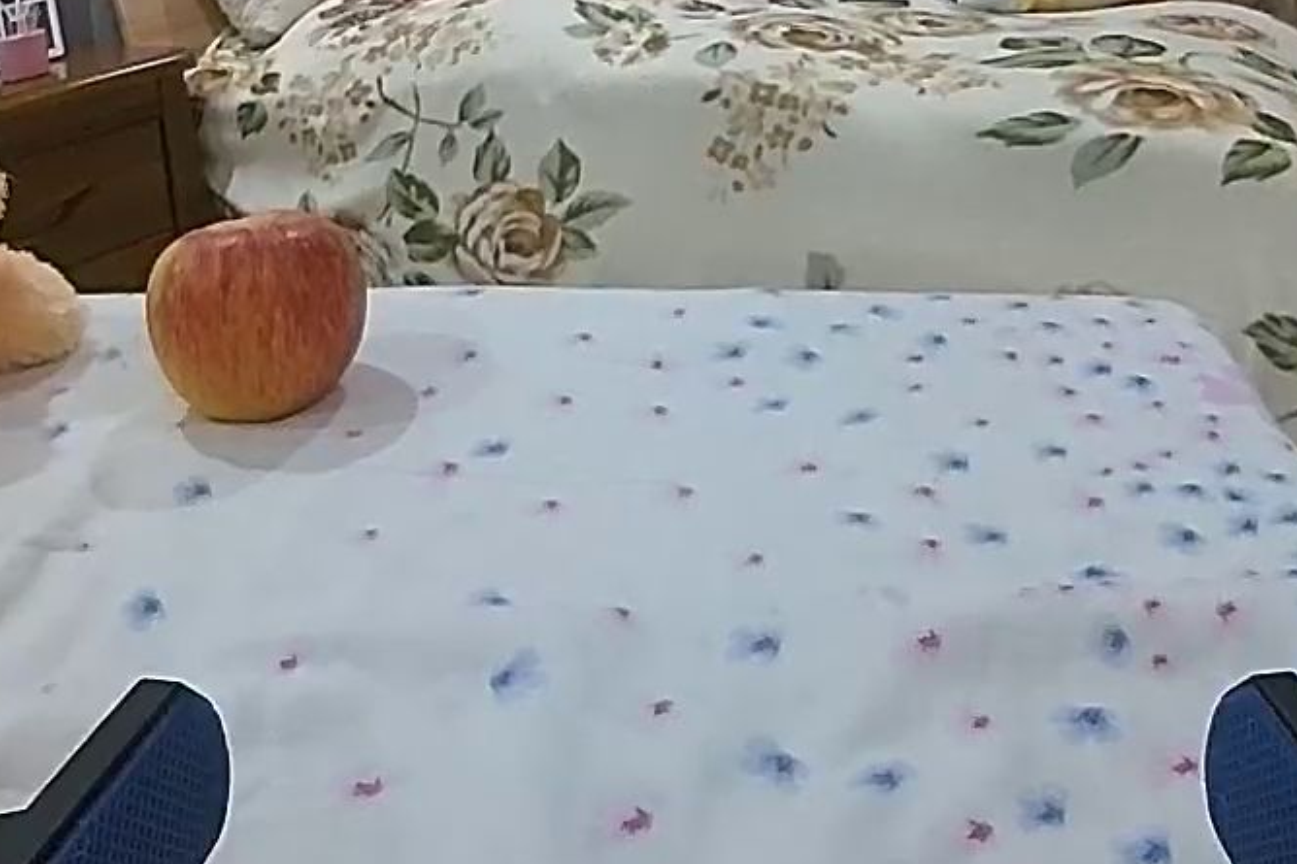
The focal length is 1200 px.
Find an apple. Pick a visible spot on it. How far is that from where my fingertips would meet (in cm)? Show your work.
Where the fingertips would meet: at (704, 656), depth ≈ 13.1 cm
Apple: at (251, 299), depth ≈ 43.5 cm
Forward = object depth - fingertip depth = 43.5 - 13.1 = 30.4 cm
Right of the fingertips ≈ -17.3 cm
Down from the fingertips ≈ -5.2 cm
Straight-line distance = sqrt(forward^2 + right^2 + down^2) = sqrt(30.4^2 + (-17.3)^2 + (-5.2)^2) = 35.4 cm
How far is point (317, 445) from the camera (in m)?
0.445
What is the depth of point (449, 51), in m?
1.327
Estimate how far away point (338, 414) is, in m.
0.468
